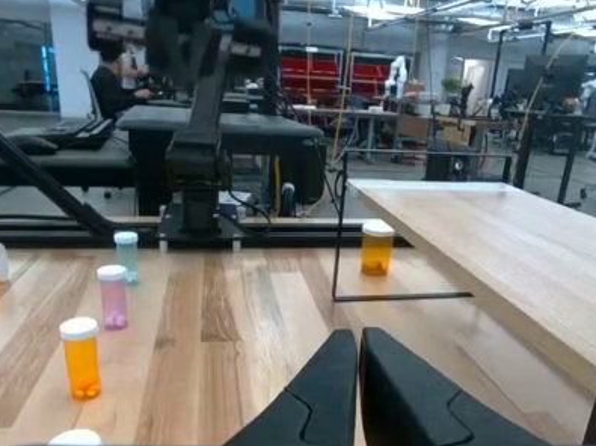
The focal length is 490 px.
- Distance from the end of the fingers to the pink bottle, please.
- 41.5 cm
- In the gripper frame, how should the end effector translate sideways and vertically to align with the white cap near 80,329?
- left: 18.6 cm; down: 11.7 cm
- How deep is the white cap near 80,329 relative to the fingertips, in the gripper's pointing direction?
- 23.0 cm
